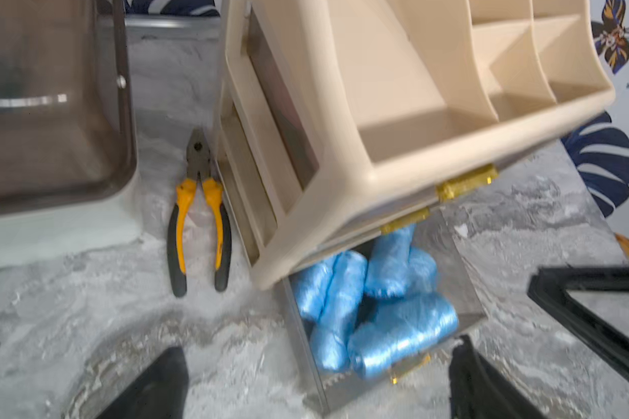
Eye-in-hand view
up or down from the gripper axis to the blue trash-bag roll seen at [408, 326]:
down
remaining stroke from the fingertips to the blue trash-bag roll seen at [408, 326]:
0.149 metres
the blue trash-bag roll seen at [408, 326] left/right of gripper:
right
